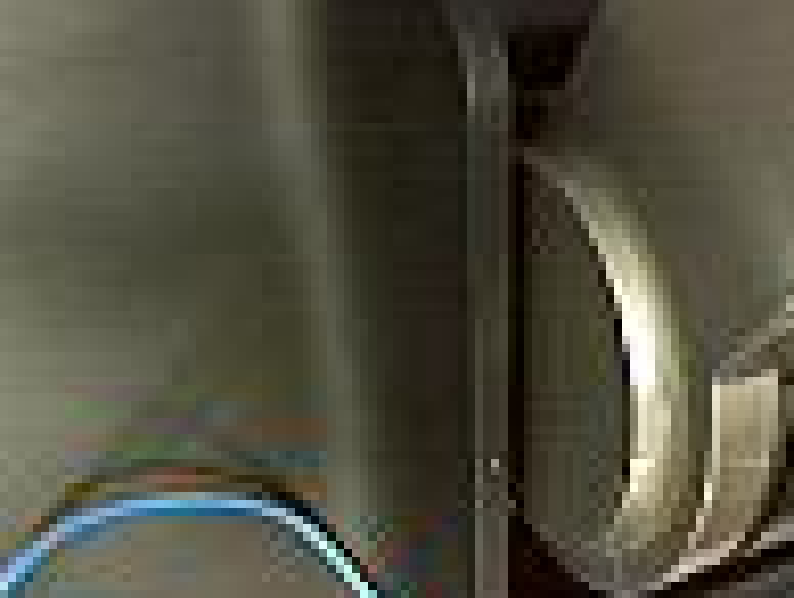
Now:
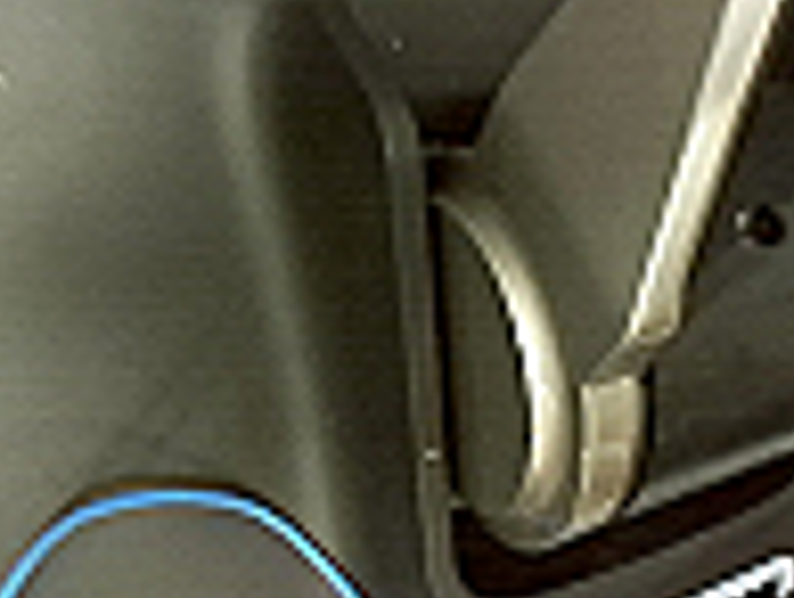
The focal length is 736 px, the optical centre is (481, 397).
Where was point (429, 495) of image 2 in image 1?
[487, 513]
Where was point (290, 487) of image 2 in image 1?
[320, 486]
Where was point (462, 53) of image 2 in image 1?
out of view
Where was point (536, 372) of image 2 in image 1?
[644, 377]
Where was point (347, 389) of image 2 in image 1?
[397, 381]
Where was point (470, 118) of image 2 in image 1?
[560, 55]
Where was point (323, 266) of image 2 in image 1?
[376, 231]
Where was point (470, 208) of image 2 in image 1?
[567, 166]
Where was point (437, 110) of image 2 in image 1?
[523, 44]
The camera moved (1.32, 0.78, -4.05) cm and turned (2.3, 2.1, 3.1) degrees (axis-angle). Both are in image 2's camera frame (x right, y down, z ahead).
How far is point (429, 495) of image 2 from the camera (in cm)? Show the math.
In image 1: (487, 513)
Lens distortion: small
Without the rotation = (487, 513) rotated by (-2.3, -2.1, -3.1) degrees = (467, 544)
Shift in y = 544 - 495 = 49 px
Pixels from centre = 544 - 397 = 147 px
Depth = (focal length · move down - pixels from centre · move ahead) / shift = (736 · 0.78 - 147 · (-4.05)) / 49 = (574.08 - (-595.35)) / 49 = 1169.43 / 49 = 23.9 cm
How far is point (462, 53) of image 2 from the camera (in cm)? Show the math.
In image 1: out of view, so can't triangulate
Estimated depth ≈ 27.4 cm
